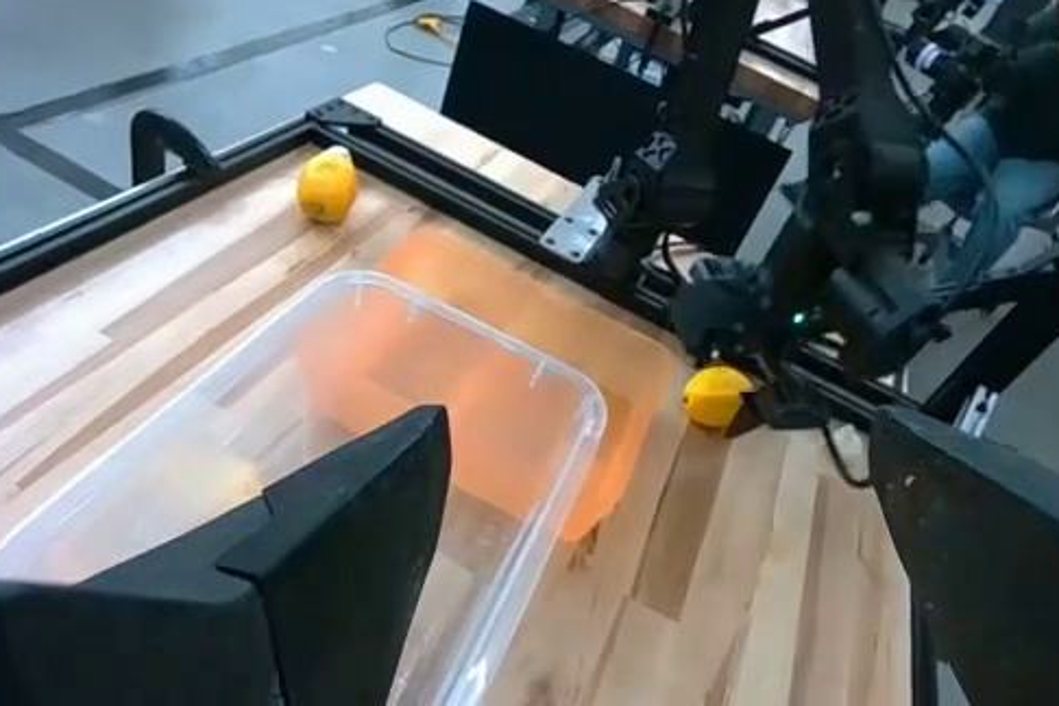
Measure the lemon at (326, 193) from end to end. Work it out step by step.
True span ≈ 6.9 cm
Endpoints: (326, 151), (326, 223)
Apparent span = 223 − 151 = 72 px
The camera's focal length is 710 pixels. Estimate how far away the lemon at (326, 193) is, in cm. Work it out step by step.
Distance from the camera = focal length × true span / apparent span = 710 × 6.9 / 72 = 68.0 cm
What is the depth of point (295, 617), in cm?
6.4
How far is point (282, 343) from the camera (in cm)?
39.2
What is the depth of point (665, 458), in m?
0.610
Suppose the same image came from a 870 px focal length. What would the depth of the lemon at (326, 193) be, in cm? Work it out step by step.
Distance from the camera = focal length × true span / apparent span = 870 × 6.9 / 72 = 83.4 cm
